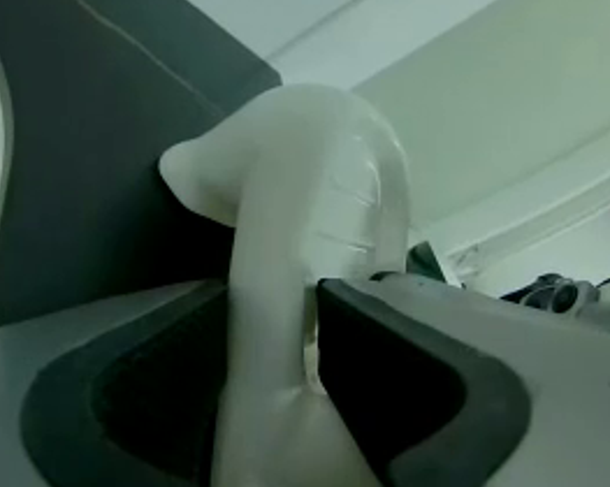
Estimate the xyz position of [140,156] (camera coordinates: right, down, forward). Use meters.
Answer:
(-0.065, -0.031, 0.127)

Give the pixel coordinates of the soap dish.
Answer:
(300,267)

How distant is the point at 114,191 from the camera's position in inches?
4.51

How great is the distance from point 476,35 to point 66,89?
623mm

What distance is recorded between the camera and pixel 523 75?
0.616 metres

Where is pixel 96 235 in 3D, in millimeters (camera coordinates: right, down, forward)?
(-68, 1, 106)

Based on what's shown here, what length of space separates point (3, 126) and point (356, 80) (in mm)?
292

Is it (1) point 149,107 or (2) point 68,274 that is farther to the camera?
(1) point 149,107

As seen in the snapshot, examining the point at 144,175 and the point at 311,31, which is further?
the point at 311,31

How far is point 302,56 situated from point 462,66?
457 millimetres

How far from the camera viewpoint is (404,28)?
253 millimetres

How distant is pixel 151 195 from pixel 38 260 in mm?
55

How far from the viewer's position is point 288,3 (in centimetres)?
20.3

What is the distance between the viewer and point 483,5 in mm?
244

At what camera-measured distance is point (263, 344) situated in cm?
11.0

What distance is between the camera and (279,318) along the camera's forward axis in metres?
0.110

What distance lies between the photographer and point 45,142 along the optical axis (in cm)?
9.3

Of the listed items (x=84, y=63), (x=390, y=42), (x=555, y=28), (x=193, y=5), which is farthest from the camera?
(x=555, y=28)
